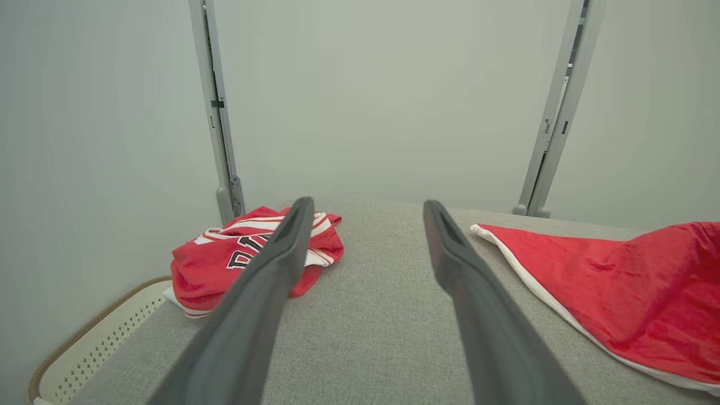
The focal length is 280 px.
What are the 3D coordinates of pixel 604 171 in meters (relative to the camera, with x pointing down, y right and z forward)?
(-0.070, 0.698, 0.761)

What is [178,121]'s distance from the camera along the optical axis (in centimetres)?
67.0

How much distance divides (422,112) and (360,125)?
7.29 inches

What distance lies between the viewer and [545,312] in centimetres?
28.8

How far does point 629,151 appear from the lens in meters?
0.728

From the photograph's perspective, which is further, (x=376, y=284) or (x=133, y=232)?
(x=133, y=232)

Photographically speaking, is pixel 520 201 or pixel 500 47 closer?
pixel 500 47

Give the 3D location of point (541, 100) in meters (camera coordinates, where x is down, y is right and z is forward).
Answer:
(-0.258, 0.493, 0.729)

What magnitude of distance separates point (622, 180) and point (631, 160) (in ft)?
0.193

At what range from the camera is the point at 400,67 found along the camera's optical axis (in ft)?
2.489

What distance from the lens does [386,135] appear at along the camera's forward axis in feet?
2.749

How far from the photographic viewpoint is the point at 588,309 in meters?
0.270

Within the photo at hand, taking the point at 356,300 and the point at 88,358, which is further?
the point at 88,358

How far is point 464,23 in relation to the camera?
0.692 m

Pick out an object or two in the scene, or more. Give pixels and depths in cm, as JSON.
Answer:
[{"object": "pale perforated basket", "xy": [84, 343], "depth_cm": 48.2}, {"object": "shorts", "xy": [624, 286], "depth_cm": 26.6}]

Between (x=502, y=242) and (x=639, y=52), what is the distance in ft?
2.322

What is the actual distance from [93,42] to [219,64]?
394 mm

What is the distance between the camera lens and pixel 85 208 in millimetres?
487
